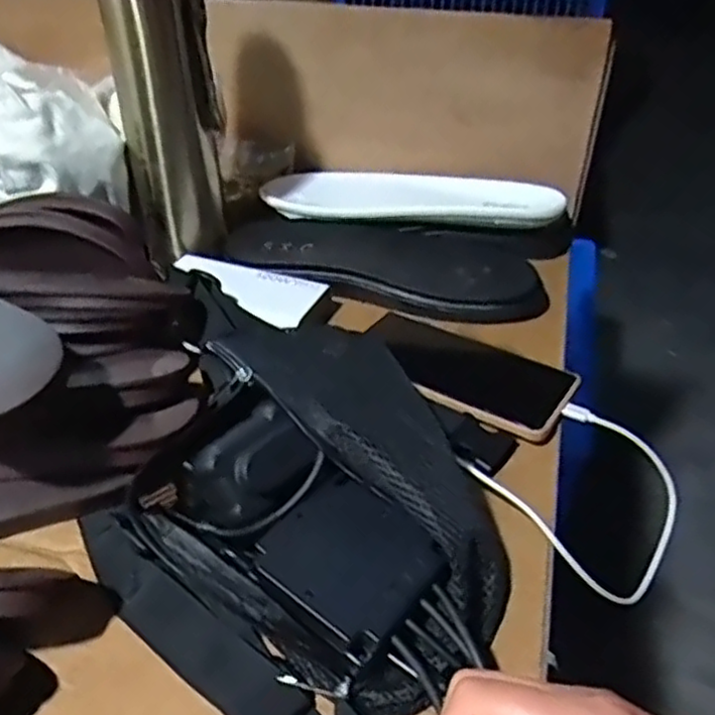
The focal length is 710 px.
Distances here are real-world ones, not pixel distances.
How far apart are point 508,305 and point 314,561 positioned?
1.059ft

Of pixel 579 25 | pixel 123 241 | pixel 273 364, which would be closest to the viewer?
pixel 273 364

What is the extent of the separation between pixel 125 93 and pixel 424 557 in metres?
0.45

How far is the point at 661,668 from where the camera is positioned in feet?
3.79

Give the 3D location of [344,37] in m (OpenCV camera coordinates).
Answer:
(-0.013, -0.301, 0.670)

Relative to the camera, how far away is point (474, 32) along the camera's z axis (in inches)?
25.49

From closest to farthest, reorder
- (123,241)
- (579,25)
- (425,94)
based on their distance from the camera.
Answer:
(123,241) < (579,25) < (425,94)

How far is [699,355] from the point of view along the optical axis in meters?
1.80

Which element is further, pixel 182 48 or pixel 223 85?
pixel 223 85

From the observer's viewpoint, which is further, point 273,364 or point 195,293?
point 195,293

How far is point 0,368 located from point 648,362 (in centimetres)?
176.2

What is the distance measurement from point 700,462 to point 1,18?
152.9cm

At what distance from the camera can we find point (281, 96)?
0.74 m

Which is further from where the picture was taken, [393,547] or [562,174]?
[562,174]

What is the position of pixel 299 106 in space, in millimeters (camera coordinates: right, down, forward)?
(-61, -262, 740)

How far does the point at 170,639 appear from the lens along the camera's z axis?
0.37m

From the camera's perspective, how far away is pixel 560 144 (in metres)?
0.70

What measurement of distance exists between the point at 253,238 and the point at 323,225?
0.07m

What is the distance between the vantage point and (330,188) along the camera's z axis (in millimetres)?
719

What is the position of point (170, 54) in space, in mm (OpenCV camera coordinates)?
(-150, -244, 567)

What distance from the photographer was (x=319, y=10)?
661 mm

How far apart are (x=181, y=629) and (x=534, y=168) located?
0.56m

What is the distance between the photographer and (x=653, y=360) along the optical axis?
185.7 cm
